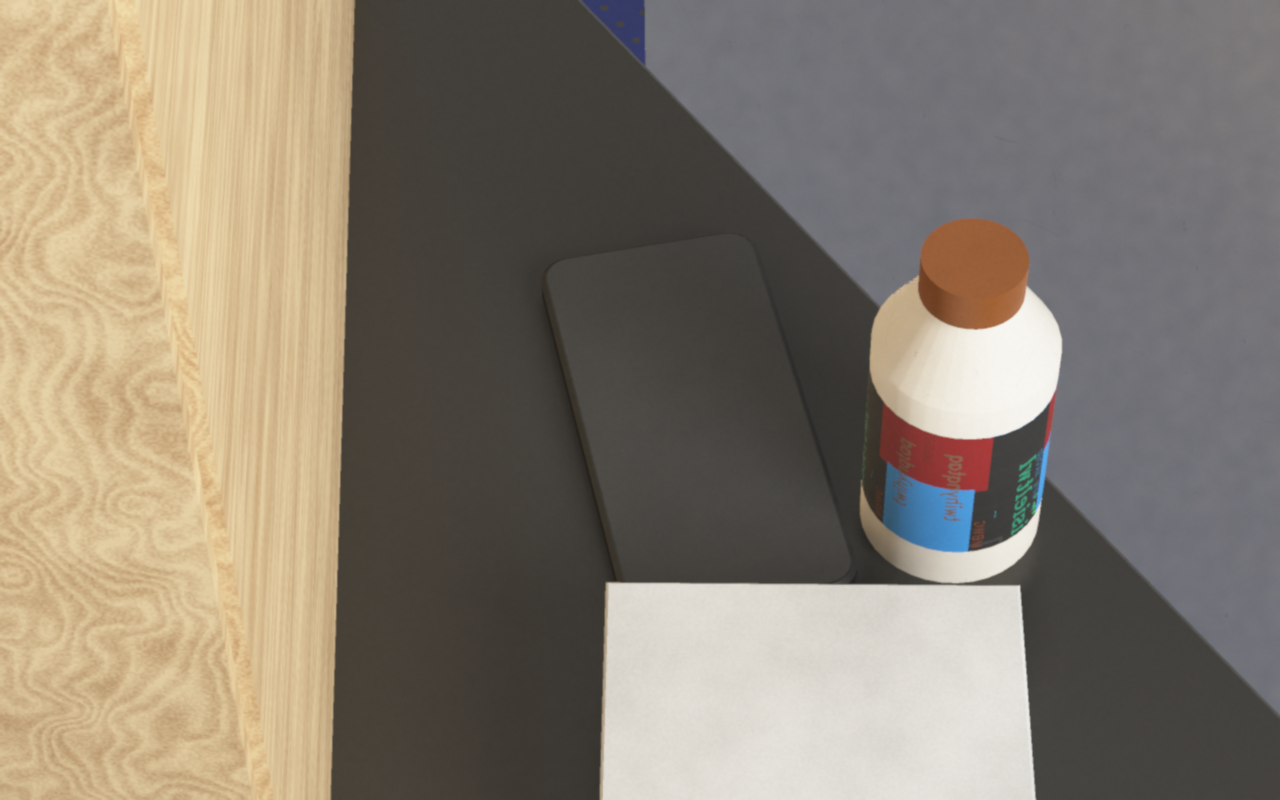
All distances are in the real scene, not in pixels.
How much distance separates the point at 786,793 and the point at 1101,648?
131 mm

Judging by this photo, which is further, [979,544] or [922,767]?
[979,544]

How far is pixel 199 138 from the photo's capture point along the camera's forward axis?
0.661 m

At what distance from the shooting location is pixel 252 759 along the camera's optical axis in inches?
29.63

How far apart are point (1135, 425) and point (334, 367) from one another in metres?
0.620

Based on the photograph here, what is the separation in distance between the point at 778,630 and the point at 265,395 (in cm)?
19.3

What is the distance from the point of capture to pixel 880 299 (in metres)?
1.689

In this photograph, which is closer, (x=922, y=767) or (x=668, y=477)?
(x=922, y=767)

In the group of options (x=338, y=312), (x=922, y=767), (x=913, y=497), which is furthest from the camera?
(x=338, y=312)

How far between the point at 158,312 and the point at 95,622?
102mm

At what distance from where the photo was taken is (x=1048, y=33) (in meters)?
1.429

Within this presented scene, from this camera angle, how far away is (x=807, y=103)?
65.34 inches

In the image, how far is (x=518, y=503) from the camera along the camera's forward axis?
3.255 feet

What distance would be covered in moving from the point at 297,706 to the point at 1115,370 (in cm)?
75.1

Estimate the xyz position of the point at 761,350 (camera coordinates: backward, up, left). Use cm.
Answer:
(-102.0, 1.5, -3.8)

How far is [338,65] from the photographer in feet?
3.444

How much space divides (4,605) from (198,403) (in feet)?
0.241

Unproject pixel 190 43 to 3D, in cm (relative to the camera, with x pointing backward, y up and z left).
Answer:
(-65.1, 7.1, 9.0)

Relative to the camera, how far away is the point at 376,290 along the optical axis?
1.049m

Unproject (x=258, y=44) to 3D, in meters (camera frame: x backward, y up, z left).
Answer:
(-0.789, 0.086, 0.092)

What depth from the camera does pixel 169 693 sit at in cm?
71.9

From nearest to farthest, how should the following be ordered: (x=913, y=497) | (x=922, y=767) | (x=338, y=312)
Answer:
1. (x=922, y=767)
2. (x=913, y=497)
3. (x=338, y=312)
